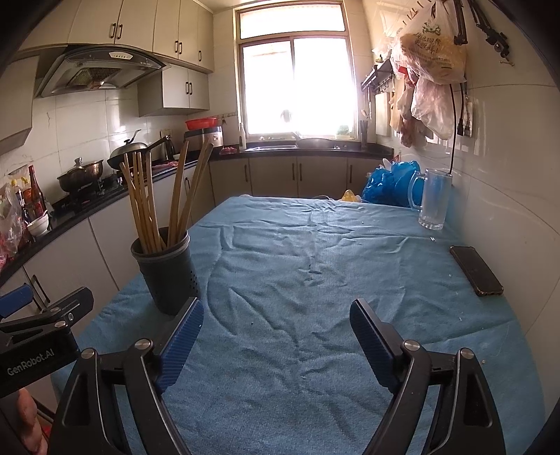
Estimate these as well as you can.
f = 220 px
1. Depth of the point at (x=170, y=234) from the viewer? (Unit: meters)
0.257 meters.
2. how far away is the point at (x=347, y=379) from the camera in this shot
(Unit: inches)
6.9 inches.
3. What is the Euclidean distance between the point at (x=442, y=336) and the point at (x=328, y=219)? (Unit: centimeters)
37.6 centimeters.
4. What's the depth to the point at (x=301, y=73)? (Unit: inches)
63.2 inches.
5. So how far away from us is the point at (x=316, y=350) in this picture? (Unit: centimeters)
21.1 centimeters.
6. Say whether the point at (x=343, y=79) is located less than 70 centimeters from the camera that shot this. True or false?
False.
